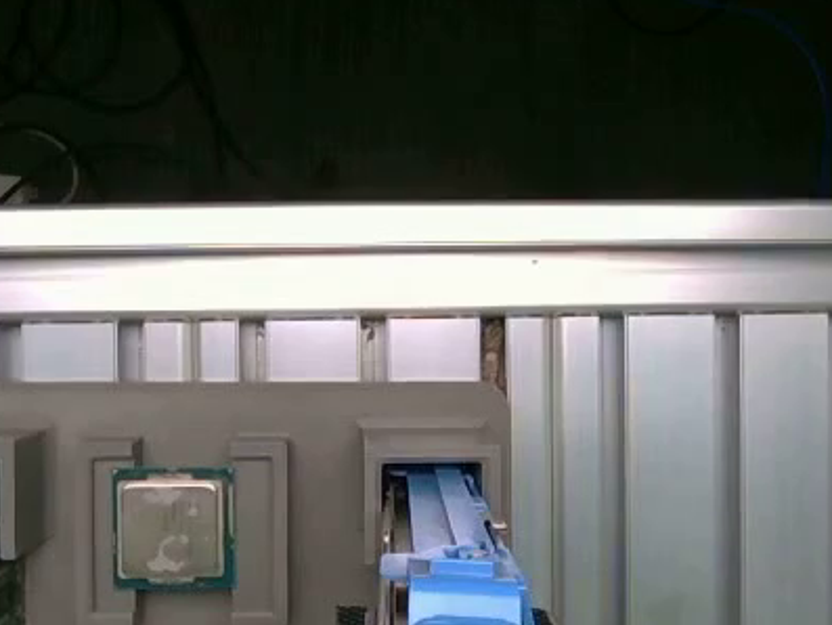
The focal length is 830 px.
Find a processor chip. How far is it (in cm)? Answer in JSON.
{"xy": [170, 514], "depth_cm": 25.2}
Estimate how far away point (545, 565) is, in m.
0.277
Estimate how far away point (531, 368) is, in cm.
27.7
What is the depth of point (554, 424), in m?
0.278
